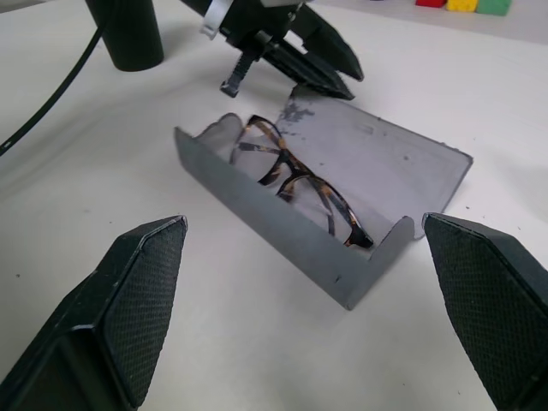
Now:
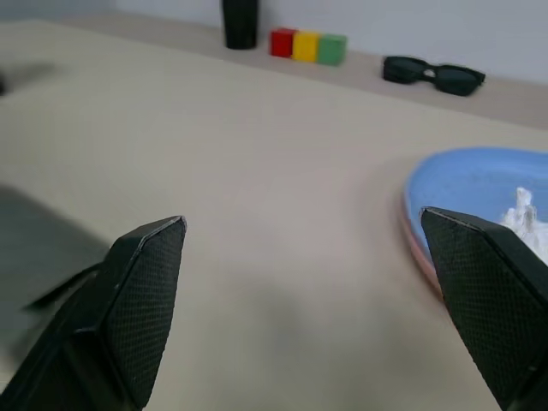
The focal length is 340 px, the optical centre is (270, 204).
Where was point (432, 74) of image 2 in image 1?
out of view
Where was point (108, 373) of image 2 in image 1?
on the gripper
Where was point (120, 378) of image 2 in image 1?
on the gripper
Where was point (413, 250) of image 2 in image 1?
out of view
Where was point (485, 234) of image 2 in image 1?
on the gripper
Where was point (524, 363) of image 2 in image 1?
on the gripper
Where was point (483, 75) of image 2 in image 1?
out of view
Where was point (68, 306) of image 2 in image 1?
on the gripper
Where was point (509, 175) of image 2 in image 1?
out of view
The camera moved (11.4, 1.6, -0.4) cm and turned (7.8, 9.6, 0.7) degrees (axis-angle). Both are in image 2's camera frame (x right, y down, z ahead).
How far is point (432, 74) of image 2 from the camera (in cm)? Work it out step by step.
In image 1: out of view, so can't triangulate
Depth ≈ 49.4 cm
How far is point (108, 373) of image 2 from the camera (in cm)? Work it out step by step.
In image 1: it moves with the camera, so can't triangulate
Depth ≈ 5.9 cm
